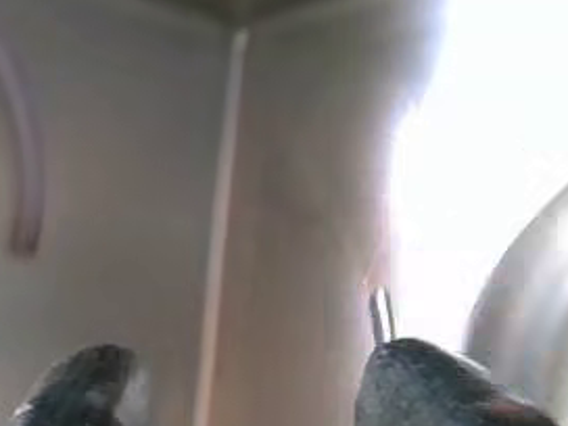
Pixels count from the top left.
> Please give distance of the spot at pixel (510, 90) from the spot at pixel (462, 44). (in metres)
About 0.034 m apart.
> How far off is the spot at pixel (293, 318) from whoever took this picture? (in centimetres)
The depth is 42.3 cm.
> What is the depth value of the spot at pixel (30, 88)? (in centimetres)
41.1 cm or so.
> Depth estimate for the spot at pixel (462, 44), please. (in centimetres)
37.7 cm or so.
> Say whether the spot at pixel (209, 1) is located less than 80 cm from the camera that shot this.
Yep
